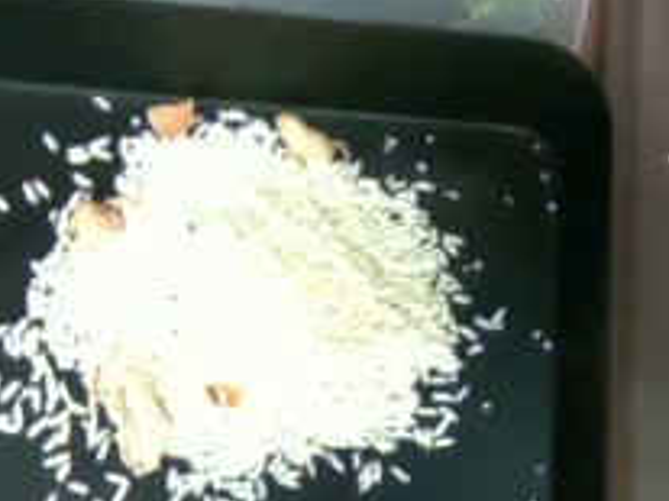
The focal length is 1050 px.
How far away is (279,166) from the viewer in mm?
336

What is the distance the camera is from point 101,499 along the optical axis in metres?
0.307

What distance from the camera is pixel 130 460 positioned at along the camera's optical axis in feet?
1.012

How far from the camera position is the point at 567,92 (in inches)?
12.32

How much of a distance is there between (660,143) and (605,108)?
0.046m

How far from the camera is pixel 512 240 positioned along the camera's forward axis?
32.6cm

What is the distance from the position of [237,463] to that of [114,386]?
40 mm

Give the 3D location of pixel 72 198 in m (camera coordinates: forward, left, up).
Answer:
(0.337, 0.073, 0.015)

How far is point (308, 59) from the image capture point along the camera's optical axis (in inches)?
12.89

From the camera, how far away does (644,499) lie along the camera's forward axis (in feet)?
0.975

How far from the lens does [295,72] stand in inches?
13.06

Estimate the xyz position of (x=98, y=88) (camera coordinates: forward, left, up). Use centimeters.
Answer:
(34.8, 6.9, 4.9)

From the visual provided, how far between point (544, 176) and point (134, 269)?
0.413 ft

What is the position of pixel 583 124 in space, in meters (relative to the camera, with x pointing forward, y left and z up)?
(0.315, -0.076, 0.039)

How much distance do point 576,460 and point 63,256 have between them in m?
0.159

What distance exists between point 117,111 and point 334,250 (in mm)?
80

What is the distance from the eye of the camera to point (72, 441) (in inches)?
12.32
